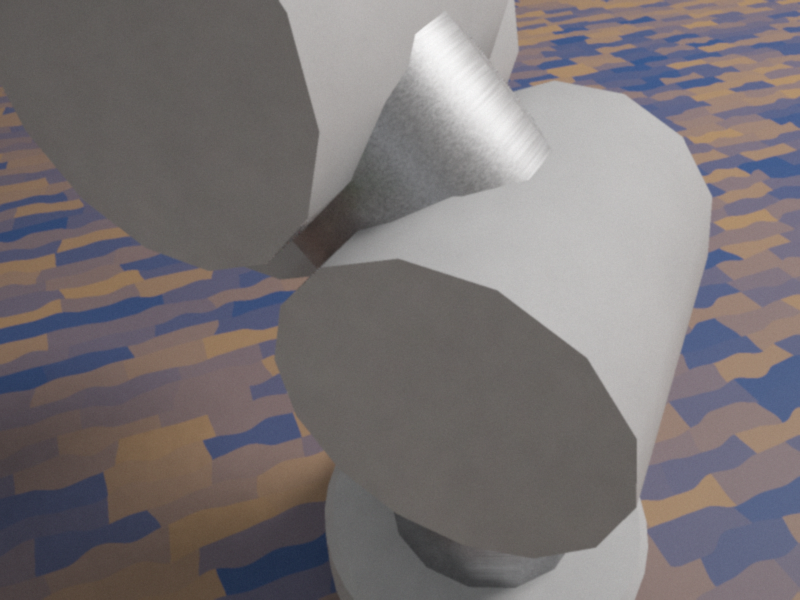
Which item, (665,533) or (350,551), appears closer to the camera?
(350,551)

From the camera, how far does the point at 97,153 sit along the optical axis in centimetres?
18.5

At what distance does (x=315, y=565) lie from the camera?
31.1 centimetres

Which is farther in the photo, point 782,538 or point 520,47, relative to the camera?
point 520,47

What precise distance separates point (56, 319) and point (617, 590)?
37.8 centimetres

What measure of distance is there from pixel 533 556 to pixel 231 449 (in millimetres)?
210

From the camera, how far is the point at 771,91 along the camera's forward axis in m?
0.729

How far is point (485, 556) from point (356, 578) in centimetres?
5.6

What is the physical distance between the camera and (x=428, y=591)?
0.872 feet

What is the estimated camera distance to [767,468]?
352mm

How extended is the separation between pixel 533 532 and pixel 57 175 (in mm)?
557

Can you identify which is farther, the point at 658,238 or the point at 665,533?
the point at 665,533

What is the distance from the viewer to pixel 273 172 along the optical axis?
0.156m

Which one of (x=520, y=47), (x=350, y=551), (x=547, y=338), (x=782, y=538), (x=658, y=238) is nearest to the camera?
(x=547, y=338)

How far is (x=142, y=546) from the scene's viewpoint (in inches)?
12.55

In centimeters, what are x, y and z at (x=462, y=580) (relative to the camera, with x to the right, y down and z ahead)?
(2.5, 11.3, 26.6)

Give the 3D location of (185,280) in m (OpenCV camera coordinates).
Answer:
(-0.154, -0.014, 0.476)

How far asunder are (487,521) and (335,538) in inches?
4.19

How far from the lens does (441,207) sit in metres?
0.171

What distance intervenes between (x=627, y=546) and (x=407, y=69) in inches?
8.59

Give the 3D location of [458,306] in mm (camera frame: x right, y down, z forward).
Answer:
(14, 2, 153)

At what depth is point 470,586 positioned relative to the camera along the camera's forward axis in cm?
26.7

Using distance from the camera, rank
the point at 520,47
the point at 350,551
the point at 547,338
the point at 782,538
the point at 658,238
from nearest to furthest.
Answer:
the point at 547,338 < the point at 658,238 < the point at 350,551 < the point at 782,538 < the point at 520,47
